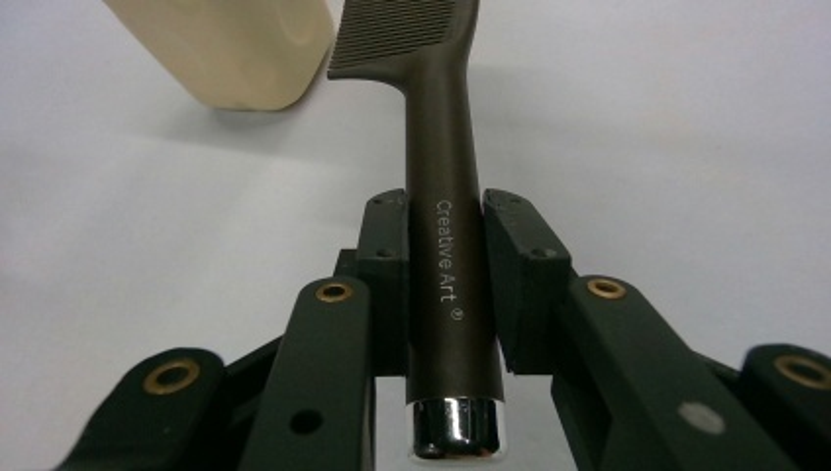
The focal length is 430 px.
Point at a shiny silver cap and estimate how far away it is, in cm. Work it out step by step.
Position in the image: (457, 432)
Endpoints: (411, 431), (503, 428)
Size in pixels = sqrt((503 - 411)^2 + (431 - 428)^2) = 92 px
Physical size ≈ 1.6 cm
Distance from the camera = focal length * physical size / size in pixels = 430 * 1.6 / 92 = 7.5 cm
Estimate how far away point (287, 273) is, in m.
0.204
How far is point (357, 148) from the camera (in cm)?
23.1
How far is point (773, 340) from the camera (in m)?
0.144
